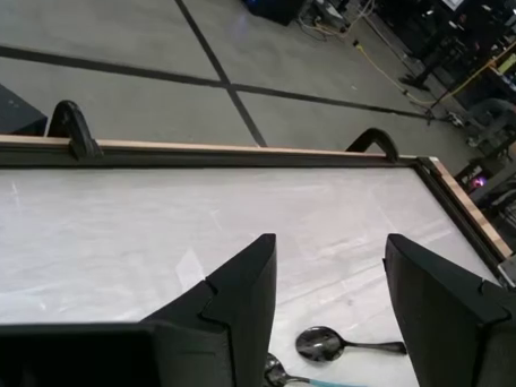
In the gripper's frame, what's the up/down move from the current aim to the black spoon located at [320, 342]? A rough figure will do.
24 cm down

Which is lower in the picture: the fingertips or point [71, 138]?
the fingertips

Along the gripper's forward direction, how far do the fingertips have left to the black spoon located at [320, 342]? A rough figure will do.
22 cm

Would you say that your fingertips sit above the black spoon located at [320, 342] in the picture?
yes

